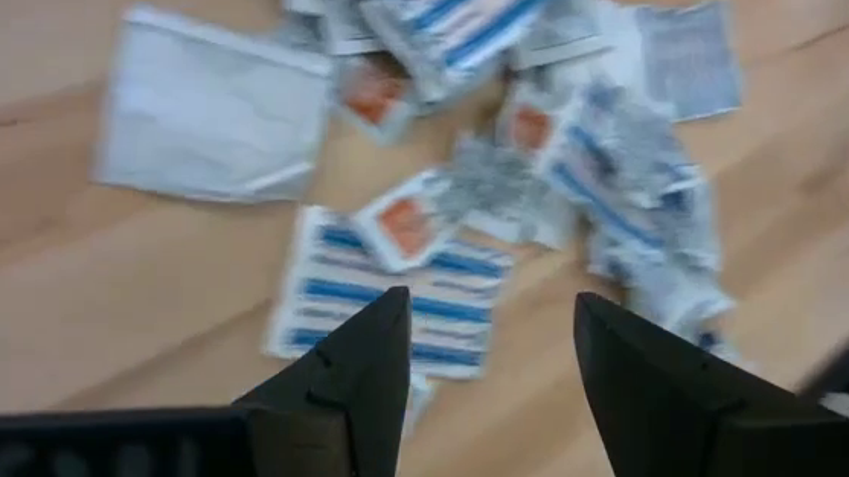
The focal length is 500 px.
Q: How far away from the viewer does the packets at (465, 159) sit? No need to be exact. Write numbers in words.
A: eight inches
